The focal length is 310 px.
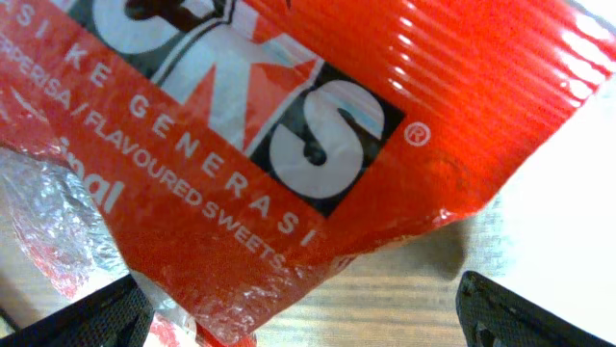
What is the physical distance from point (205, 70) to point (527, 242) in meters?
0.100

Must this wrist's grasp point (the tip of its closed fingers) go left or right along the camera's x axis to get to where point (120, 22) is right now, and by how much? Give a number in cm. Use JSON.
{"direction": "left", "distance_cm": 4.5}

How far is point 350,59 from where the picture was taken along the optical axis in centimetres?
7.4

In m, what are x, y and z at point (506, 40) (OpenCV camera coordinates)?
(0.043, -0.028, 0.066)

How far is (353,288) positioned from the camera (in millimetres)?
118

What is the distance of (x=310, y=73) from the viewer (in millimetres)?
76

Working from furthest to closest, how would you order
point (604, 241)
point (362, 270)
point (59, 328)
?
point (362, 270) > point (604, 241) > point (59, 328)

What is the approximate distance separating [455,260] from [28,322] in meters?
0.280

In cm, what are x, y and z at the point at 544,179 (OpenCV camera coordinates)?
(6.1, 0.2, 7.9)

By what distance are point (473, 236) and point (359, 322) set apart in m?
0.062

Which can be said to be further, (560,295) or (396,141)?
(560,295)

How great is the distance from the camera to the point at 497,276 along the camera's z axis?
0.098 metres

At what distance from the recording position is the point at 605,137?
0.071 meters

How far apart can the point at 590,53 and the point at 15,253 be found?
250 millimetres

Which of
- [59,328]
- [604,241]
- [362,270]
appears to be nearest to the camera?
[59,328]

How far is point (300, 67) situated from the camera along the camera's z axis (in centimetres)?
7.6

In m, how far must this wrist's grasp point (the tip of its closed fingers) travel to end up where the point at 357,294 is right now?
0.034

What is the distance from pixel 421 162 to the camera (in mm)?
78

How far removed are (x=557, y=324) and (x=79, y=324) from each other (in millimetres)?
98

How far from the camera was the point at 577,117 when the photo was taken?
70mm

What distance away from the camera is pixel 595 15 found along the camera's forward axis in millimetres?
61

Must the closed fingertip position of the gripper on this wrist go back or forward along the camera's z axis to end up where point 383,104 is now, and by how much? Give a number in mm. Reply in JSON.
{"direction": "back", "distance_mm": 19}

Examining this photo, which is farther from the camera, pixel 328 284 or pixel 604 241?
pixel 328 284

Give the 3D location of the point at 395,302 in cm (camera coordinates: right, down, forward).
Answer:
(3.4, 4.9, 11.7)

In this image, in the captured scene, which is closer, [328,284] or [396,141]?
[396,141]

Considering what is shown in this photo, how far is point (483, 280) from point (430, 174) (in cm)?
3.4

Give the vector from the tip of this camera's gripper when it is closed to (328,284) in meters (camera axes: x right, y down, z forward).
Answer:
(0.009, 0.008, 0.025)
